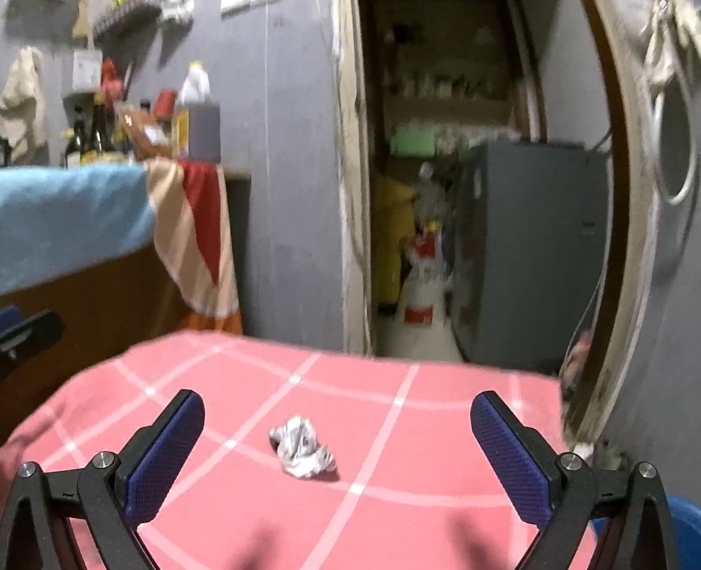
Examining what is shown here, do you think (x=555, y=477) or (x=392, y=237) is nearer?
(x=555, y=477)

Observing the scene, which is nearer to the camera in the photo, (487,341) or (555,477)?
(555,477)

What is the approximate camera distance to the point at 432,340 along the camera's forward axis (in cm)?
144.8

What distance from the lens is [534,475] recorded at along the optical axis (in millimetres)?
61

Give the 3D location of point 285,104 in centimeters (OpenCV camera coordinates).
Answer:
(-13.7, -39.6, 60.9)

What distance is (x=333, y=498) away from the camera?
0.560 ft

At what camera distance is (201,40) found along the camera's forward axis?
582 mm

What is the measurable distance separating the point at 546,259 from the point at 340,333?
2.386 feet

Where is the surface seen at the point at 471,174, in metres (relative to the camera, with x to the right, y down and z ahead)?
(0.452, -0.412, 1.076)

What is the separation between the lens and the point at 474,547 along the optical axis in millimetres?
117

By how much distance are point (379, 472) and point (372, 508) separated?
1.29 inches

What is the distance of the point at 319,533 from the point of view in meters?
0.142

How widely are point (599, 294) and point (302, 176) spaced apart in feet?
3.398

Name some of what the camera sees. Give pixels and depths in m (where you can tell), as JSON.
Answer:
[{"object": "blue bin", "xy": [694, 541]}, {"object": "pink checked tablecloth", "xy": [388, 525], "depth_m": 0.145}, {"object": "crumpled white paper ball", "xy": [303, 449], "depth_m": 0.200}]

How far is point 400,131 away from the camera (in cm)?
163.2

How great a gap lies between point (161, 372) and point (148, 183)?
270 millimetres

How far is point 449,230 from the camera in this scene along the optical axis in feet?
4.966
